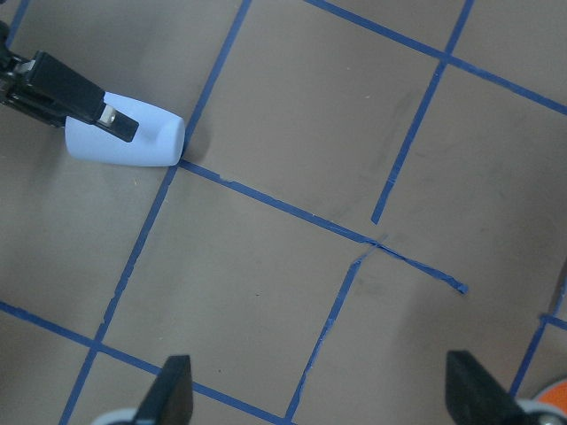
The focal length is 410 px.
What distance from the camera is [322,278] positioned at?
0.49 meters

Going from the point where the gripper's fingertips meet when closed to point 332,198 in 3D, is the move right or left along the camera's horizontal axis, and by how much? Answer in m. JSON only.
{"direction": "right", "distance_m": 0.045}

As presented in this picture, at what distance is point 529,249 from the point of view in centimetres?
49.4

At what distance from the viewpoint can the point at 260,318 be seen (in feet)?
1.60

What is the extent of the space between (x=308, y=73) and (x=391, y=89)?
10.0 cm

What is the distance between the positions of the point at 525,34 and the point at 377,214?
0.28m

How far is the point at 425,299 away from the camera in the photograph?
0.49 m

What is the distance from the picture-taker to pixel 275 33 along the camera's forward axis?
1.595 feet

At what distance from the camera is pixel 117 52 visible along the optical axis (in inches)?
19.03

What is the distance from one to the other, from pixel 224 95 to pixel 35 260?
0.30m

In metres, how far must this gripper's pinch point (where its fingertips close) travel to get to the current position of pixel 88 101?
0.29

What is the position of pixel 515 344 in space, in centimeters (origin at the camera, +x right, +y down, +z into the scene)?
(27.8, 15.8, 49.4)

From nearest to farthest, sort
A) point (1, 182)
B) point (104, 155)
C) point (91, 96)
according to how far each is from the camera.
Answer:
1. point (91, 96)
2. point (104, 155)
3. point (1, 182)

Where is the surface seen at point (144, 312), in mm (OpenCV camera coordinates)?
(-165, 117, 486)

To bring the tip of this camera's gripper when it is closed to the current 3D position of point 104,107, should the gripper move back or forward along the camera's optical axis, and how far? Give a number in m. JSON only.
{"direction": "forward", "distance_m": 0.193}

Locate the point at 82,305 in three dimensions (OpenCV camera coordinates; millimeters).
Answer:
(-238, 108, 485)

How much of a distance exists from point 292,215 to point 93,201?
0.772 feet

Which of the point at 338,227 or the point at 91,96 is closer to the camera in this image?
the point at 91,96

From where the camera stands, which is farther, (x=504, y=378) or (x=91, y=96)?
(x=504, y=378)

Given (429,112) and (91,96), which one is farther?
(429,112)

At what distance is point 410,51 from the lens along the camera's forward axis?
0.49 meters

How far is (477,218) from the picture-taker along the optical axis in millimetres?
492

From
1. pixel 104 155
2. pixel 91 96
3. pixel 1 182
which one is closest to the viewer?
pixel 91 96

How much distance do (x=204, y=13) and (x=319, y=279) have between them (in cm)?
34.2

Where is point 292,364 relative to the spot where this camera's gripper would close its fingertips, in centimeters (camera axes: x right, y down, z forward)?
(-0.3, 12.1, 32.9)

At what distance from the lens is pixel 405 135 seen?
1.608 feet

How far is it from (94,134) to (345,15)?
0.32 meters
